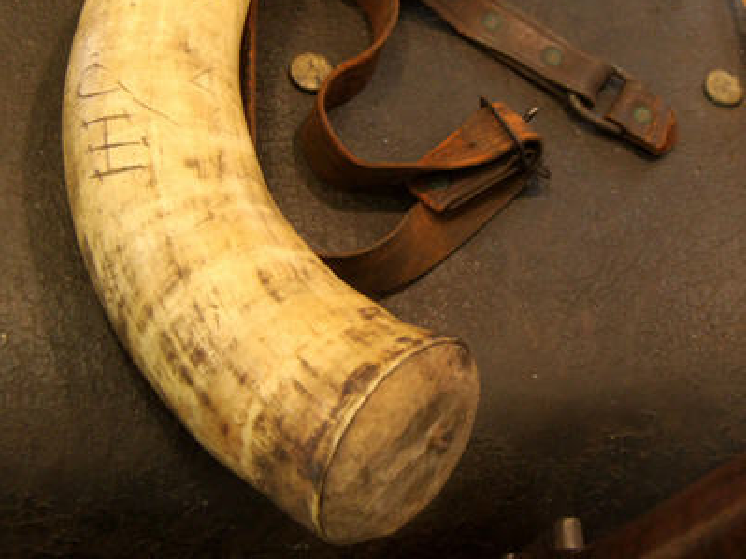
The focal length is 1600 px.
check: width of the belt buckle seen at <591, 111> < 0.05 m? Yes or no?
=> yes
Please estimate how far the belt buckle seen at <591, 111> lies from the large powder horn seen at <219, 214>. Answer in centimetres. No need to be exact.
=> 22 cm
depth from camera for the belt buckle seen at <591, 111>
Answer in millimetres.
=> 767 mm
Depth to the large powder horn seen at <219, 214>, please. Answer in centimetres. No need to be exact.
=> 61 cm
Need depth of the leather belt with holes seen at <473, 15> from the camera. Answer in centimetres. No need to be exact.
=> 77 cm
